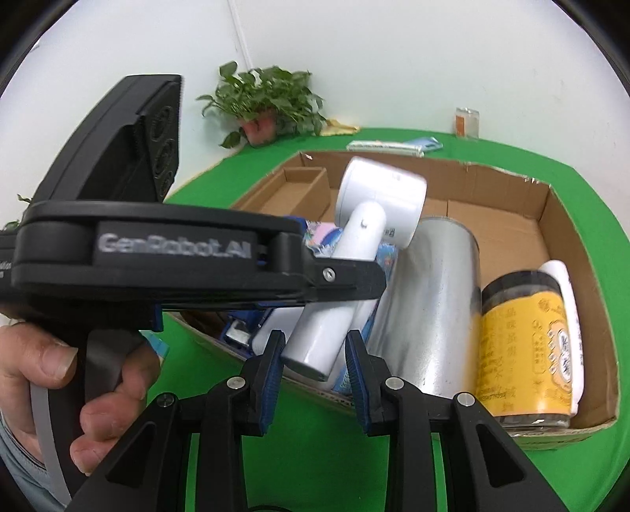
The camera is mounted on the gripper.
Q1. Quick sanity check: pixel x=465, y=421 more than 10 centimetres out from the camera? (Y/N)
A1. N

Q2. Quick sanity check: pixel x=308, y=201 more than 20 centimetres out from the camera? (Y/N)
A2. Y

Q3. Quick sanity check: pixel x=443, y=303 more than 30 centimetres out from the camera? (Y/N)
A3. N

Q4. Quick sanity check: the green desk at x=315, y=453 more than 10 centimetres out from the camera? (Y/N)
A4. Y

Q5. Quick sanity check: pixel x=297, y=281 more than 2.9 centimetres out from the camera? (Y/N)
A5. Y

